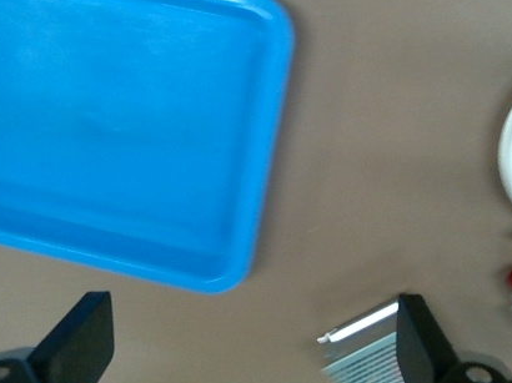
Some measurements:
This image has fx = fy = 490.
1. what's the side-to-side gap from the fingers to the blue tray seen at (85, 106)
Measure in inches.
From here, 6.6 inches to the left.
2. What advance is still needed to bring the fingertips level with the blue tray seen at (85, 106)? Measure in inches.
I'd say 10.6 inches.
